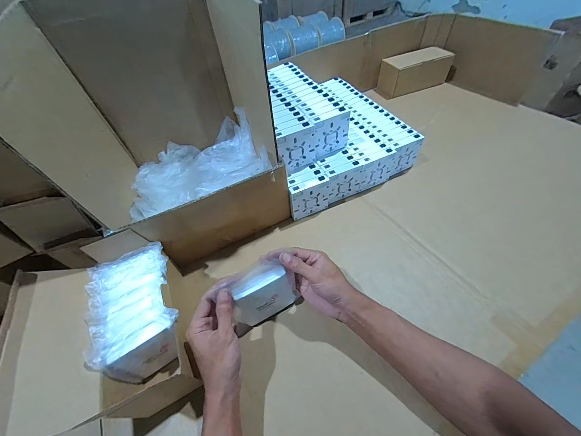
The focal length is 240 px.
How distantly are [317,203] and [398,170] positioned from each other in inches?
9.12

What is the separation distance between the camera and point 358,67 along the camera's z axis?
801 millimetres

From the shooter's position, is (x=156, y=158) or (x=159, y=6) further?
(x=156, y=158)

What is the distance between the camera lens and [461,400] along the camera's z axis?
0.941ft

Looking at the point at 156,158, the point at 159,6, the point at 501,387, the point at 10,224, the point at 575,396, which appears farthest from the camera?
the point at 575,396

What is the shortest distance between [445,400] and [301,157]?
0.440 metres

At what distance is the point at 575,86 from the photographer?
1.544 metres

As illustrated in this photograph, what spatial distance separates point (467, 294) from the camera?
415 mm

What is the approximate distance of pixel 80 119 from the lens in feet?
1.375

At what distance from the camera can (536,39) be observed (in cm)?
64.3

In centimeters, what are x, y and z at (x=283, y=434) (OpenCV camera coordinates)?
(-0.9, 29.1, 32.8)

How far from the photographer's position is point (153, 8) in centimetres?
43.4

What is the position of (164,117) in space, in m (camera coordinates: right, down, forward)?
(-0.294, -0.233, 0.569)

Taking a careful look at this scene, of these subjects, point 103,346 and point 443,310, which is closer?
point 103,346

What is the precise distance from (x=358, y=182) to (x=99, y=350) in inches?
20.68

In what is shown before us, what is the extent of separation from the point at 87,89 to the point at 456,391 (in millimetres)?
751

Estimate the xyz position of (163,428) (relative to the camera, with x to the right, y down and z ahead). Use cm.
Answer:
(-17.6, 29.1, 33.8)

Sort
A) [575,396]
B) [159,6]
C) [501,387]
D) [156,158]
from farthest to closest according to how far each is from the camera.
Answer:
[575,396] → [156,158] → [159,6] → [501,387]

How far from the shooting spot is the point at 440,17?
774mm

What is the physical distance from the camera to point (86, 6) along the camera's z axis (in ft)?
1.304

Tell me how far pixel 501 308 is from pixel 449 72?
79.5 centimetres

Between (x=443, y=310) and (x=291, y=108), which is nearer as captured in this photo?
(x=443, y=310)

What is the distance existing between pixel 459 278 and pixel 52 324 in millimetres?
630
